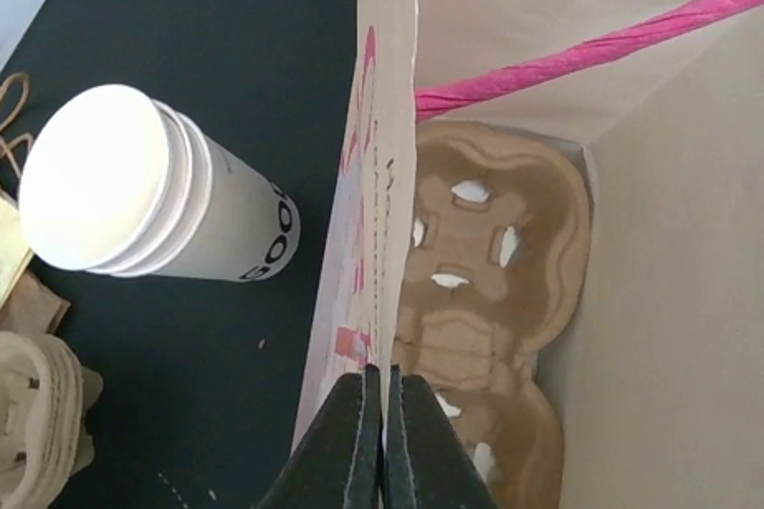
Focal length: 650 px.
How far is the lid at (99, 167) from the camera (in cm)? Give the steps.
Real size ≈ 8.7 cm
Endpoints: (51, 264), (137, 91)
Apparent size = √((137 − 51)² + (264 − 91)²) = 193 px
Distance = focal length × real size / apparent size = 650 × 8.7 / 193 = 29.3 cm
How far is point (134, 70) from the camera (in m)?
0.509
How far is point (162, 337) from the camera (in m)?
0.430
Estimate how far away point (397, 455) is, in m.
0.068
